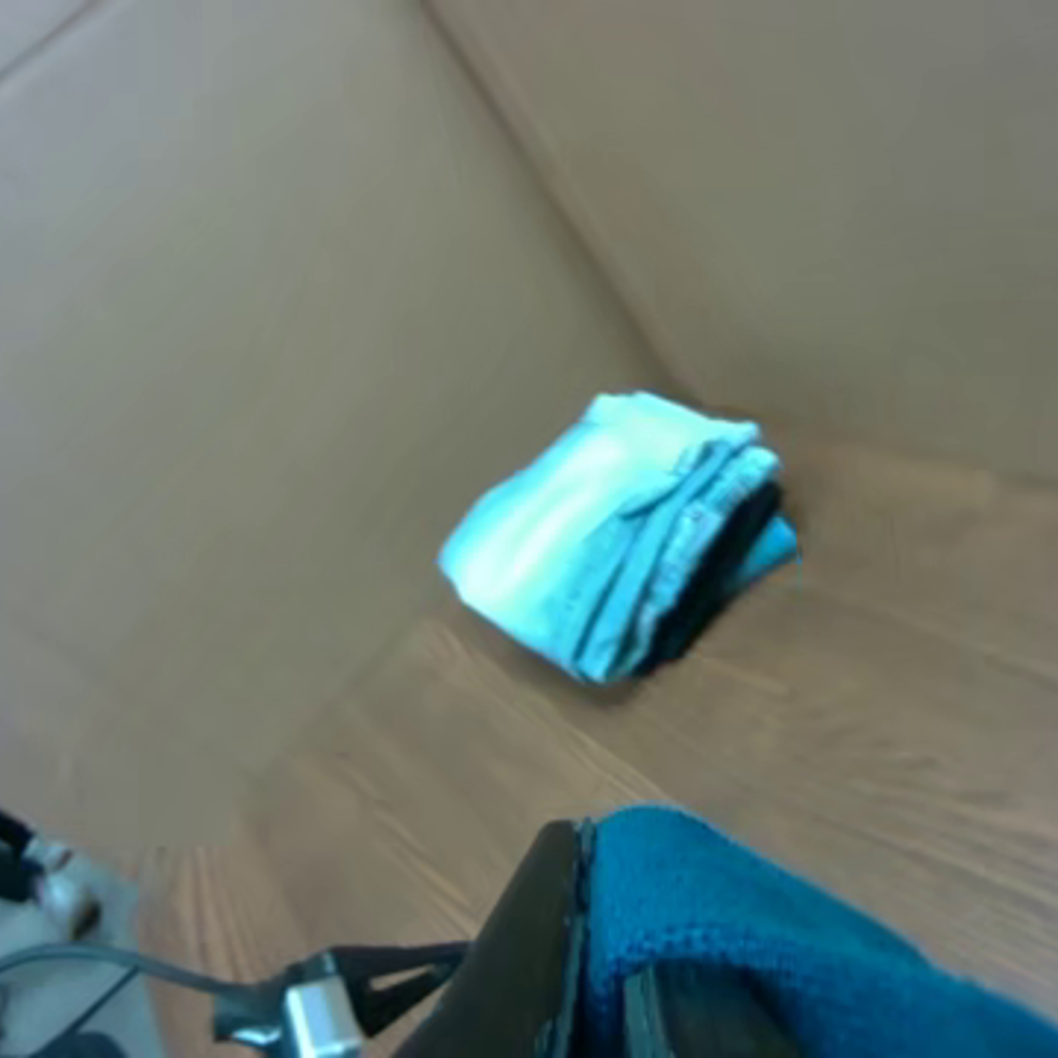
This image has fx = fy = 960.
Planning a pinch grasp: is the cloth near [571, 553] narrower than the 10 cm finger gap? Return a boolean.
false

how far away is the cloth near [571, 553] from the camera in this shot
A rough figure will do. Answer in a sentence.
Its depth is about 80 cm.

